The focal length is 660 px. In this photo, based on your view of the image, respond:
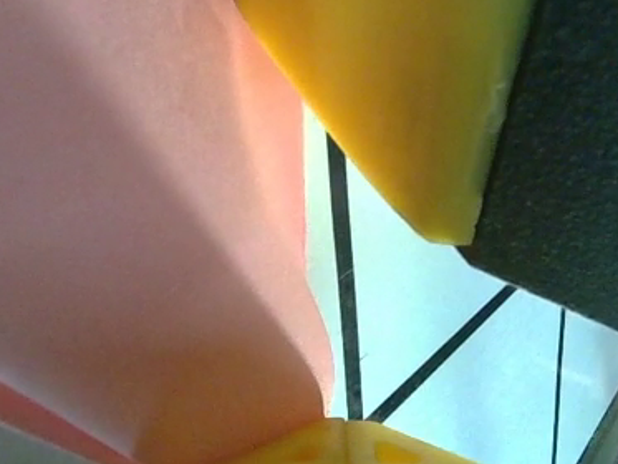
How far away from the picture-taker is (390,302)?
0.110 metres

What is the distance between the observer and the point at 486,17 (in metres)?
0.042

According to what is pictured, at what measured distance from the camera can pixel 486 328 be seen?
145 millimetres

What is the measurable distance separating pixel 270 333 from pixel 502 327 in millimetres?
83

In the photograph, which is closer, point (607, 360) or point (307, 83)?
point (307, 83)

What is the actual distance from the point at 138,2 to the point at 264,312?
0.134ft

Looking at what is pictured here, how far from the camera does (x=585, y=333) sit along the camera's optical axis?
8.39 inches

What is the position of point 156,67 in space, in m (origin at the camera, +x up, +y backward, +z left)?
(0.017, -0.066, 0.015)

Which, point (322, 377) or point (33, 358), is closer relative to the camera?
point (33, 358)

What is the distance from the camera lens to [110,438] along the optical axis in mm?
70

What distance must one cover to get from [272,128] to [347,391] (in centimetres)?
4.6

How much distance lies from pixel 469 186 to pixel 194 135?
0.032 meters

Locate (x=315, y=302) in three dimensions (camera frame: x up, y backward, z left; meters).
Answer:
(-0.010, -0.094, -0.001)

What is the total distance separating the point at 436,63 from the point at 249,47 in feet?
0.109

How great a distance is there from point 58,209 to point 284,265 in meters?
0.033

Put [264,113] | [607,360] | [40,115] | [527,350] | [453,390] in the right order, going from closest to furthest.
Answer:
1. [40,115]
2. [264,113]
3. [453,390]
4. [527,350]
5. [607,360]

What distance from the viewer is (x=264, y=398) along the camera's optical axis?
0.088 meters

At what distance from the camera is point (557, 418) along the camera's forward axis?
0.667 ft

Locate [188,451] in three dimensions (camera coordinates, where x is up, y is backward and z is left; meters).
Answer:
(-0.026, -0.079, 0.014)

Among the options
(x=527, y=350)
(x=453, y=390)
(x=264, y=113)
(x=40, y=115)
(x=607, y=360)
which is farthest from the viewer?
(x=607, y=360)

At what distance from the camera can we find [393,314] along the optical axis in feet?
0.365

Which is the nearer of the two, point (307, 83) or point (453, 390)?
point (307, 83)

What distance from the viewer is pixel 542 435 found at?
193mm
